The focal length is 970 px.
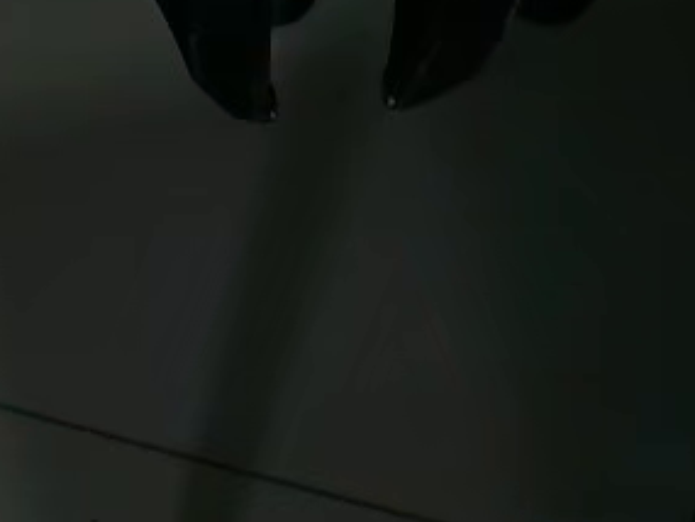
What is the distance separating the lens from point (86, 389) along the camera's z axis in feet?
2.352

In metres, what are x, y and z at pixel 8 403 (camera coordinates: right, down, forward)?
(-0.256, 0.108, 0.712)

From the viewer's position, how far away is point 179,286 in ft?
2.330

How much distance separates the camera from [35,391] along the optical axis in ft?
2.338

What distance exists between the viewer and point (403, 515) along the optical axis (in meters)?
0.762

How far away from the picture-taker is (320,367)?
733 millimetres

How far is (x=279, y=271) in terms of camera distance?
0.716 metres

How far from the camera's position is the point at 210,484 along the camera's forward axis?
0.741 meters

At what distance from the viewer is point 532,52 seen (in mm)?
706

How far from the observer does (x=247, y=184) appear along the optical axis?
701 mm
